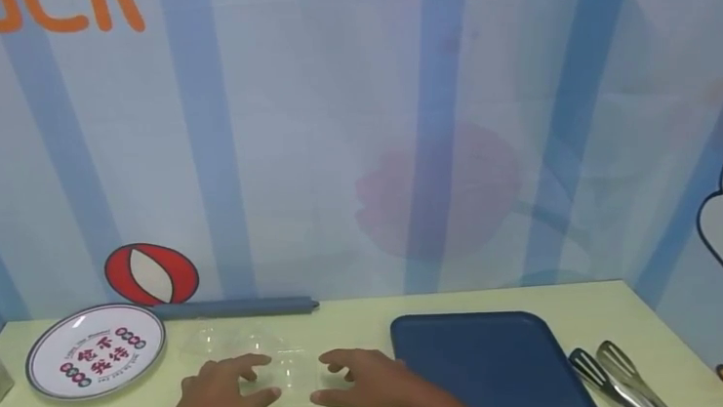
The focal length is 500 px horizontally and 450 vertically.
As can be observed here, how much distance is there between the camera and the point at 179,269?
0.720 metres

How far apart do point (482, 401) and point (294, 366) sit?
238 millimetres

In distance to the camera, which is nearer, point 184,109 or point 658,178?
point 184,109

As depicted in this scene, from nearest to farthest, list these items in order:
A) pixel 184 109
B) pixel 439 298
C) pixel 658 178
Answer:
pixel 184 109 → pixel 658 178 → pixel 439 298

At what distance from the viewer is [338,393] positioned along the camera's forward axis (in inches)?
21.79

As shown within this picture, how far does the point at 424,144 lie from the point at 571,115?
0.198m

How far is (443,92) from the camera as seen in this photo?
0.654m

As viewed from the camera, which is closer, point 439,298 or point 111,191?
point 111,191

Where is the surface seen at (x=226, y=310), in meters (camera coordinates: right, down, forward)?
(-0.210, 0.184, 0.756)

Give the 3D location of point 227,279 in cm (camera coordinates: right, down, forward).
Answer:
(-20.5, 12.8, 74.5)

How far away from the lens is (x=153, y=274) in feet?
2.355

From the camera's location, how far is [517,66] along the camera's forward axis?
2.184 ft

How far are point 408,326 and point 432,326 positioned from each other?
35mm

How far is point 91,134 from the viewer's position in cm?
58.9

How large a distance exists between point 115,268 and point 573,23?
2.296 feet

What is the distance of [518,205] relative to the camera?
0.778 m

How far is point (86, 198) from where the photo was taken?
0.637 meters

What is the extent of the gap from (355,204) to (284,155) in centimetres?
12.9

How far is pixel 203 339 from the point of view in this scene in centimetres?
70.1

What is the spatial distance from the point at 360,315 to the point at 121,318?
369mm

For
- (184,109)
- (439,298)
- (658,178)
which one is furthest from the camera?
(439,298)

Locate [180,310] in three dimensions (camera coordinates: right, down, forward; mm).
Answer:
(-280, 183, 742)
